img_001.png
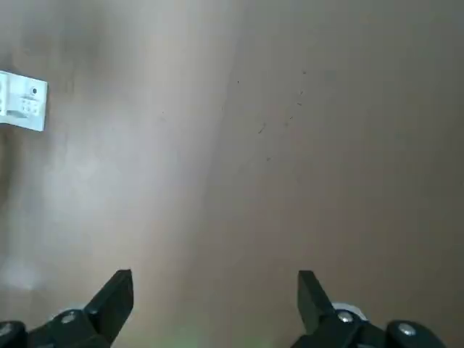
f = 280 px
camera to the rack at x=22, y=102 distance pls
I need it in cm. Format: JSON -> {"value_cm": 54.4}
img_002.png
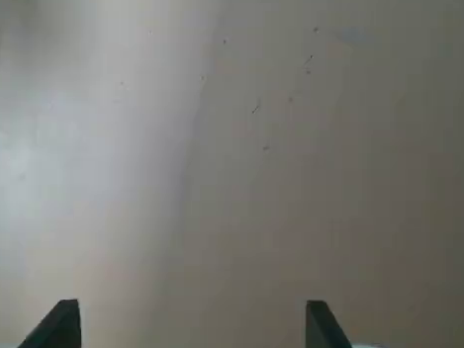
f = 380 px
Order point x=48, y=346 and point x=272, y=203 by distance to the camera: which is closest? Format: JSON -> {"value": "point x=48, y=346"}
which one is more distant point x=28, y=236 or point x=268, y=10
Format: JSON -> {"value": "point x=28, y=236"}
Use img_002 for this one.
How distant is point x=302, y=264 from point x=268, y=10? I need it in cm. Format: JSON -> {"value_cm": 36.8}
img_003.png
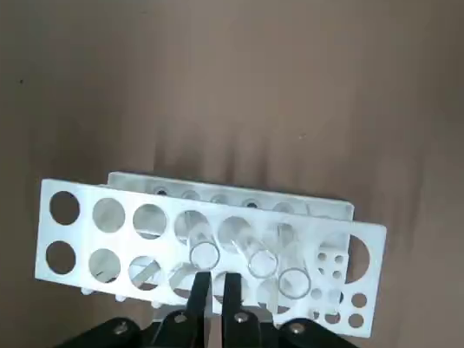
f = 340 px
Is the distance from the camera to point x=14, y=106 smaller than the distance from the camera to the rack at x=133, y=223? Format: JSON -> {"value": false}
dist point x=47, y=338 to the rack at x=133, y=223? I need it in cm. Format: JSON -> {"value_cm": 22.1}
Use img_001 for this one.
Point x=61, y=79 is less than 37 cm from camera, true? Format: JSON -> {"value": false}
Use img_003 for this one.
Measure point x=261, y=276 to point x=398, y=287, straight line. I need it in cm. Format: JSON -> {"value_cm": 15.5}
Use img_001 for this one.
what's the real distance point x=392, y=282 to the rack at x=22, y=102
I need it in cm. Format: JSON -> {"value_cm": 83.0}
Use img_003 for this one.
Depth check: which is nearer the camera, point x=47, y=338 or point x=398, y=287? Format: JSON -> {"value": "point x=398, y=287"}
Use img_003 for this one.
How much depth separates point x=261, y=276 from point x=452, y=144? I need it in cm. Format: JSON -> {"value_cm": 6.9}
